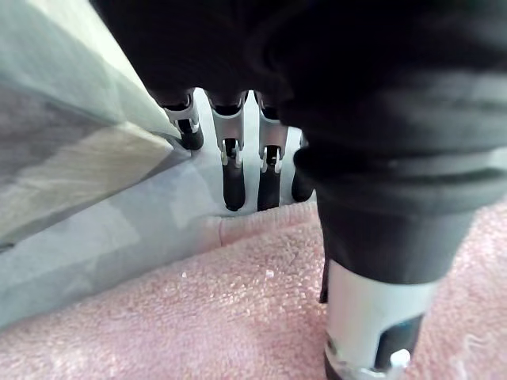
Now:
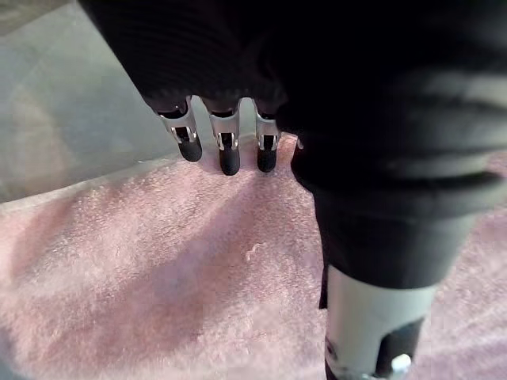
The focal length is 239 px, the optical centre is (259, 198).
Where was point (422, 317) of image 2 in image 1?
on the gripper
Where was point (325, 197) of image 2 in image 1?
on the gripper
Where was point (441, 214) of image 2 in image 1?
on the gripper
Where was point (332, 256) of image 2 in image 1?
on the gripper
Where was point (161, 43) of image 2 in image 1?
on the gripper
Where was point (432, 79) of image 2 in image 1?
on the gripper
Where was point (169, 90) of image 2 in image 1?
on the gripper
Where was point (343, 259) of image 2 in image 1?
on the gripper
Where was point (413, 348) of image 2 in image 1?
on the gripper
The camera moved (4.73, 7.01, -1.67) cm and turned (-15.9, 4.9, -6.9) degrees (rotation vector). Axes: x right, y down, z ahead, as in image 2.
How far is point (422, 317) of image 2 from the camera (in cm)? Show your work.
Match in image 1: it moves with the camera, so can't triangulate
Estimated depth ≈ 6.4 cm
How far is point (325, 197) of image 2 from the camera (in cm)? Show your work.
Match in image 1: it moves with the camera, so can't triangulate
Estimated depth ≈ 6.0 cm
